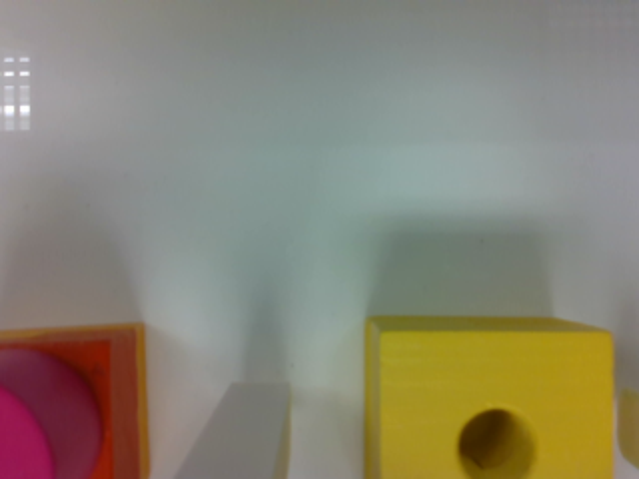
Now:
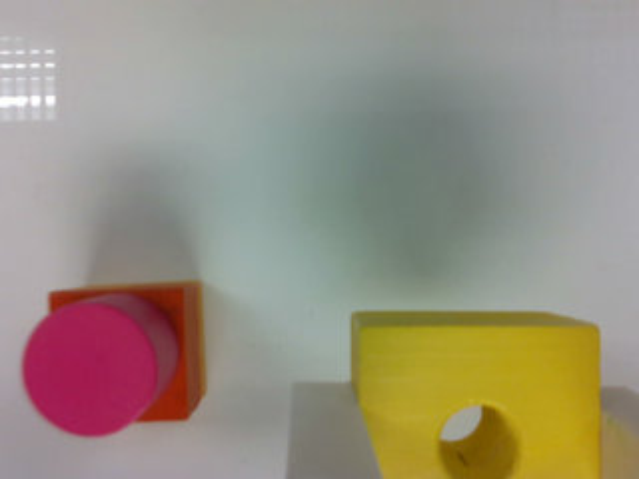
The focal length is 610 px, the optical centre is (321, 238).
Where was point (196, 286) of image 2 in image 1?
[135, 332]
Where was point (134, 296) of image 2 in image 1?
[38, 353]
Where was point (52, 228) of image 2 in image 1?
out of view
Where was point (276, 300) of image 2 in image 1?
[244, 348]
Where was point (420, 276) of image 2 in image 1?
[434, 314]
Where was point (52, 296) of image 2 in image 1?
out of view
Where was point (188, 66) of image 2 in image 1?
[126, 37]
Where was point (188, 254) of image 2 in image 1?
[126, 287]
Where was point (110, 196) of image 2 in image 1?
[20, 210]
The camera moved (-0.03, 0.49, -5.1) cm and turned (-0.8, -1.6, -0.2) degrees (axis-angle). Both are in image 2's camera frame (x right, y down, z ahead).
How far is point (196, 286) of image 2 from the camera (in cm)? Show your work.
Match in image 1: (135, 332)
Lens distortion: small
With the camera's turn undone = (135, 332) rotated by (0.8, 1.6, 0.2) degrees = (154, 322)
Parallax in x = 154 - 196 = -42 px
Pixels from centre = 154 - 321 = -167 px
Depth = (focal length * move right - pixels from centre * move ahead) / parallax = (610 * (-0.03) - (-167) * (-5.1)) / (-42) = (-18.3 - 851.7) / (-42) = -870 / (-42) = 20.7 cm
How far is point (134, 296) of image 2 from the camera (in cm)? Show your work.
Match in image 1: (38, 353)
Lens distortion: small
With the camera's turn undone = (38, 353) rotated by (0.8, 1.6, 0.2) degrees = (59, 342)
Parallax in x = 59 - 134 = -75 px
Pixels from centre = 59 - 321 = -262 px
Depth = (focal length * move right - pixels from centre * move ahead) / parallax = (610 * (-0.03) - (-262) * (-5.1)) / (-75) = (-18.3 - 1336.2) / (-75) = -1354.5 / (-75) = 18.1 cm
